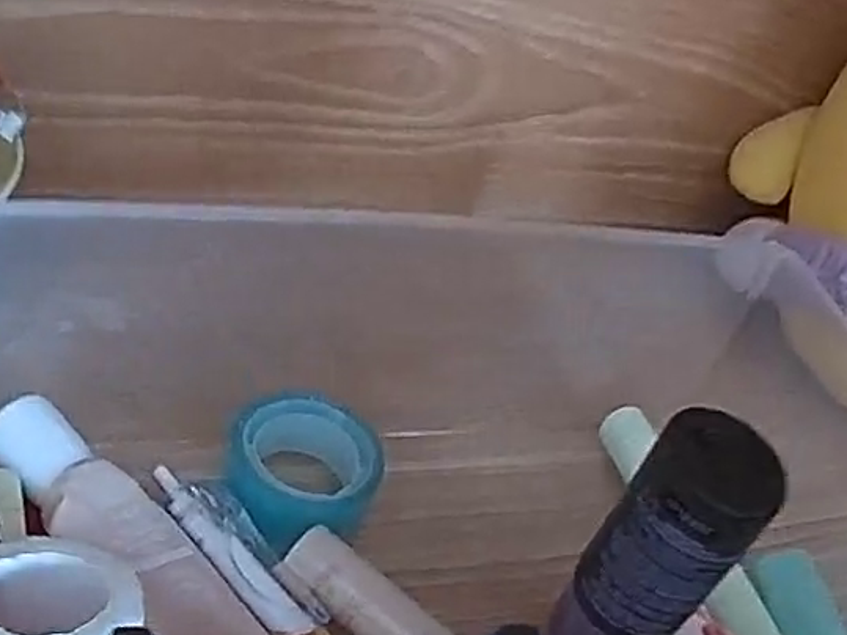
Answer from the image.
**i wonder if the teal tape roll is wider than 7 centimetres**
no

**How far are the teal tape roll seen at (307, 473) and the dark purple tube seen at (660, 558) from each other? Give it in cm. A rough figure will do.**
11 centimetres

**Estimate how far from the lens the dark purple tube is. Give it in cm. A rough figure will do.**
16 centimetres

**i need the depth for the teal tape roll
Give it in cm. A rough figure will do.**
25 centimetres

